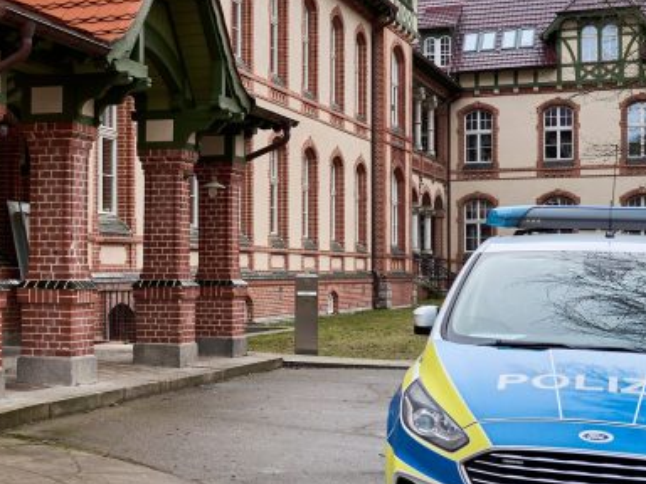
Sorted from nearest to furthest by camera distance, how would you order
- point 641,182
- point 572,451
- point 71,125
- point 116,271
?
1. point 572,451
2. point 71,125
3. point 116,271
4. point 641,182

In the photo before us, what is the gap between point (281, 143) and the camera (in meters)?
16.5

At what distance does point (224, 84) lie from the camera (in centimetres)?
1385

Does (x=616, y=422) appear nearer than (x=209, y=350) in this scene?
Yes

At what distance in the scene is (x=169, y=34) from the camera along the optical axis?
13.2 meters

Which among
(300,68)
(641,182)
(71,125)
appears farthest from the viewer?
(641,182)

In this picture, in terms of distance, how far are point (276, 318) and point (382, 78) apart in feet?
38.1

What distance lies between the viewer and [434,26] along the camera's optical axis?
4857cm

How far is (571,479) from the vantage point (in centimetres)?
481

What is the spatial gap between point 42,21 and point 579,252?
5453mm

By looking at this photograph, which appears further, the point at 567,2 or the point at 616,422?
the point at 567,2

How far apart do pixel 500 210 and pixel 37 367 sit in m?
5.43

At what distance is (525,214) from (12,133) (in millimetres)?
9701

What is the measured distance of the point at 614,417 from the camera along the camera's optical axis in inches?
195

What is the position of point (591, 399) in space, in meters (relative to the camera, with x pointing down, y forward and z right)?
(0.69, 5.09, 1.18)

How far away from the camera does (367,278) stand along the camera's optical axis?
34.6m

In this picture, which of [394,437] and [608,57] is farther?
[608,57]

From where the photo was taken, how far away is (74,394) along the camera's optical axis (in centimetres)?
1073

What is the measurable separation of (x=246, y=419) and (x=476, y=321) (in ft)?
16.1

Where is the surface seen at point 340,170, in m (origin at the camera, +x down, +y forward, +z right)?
(-2.03, 32.41, 0.49)

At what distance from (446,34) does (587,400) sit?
147 ft

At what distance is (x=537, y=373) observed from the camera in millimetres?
5384

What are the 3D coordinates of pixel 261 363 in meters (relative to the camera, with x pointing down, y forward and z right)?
(1.64, 15.24, -0.83)
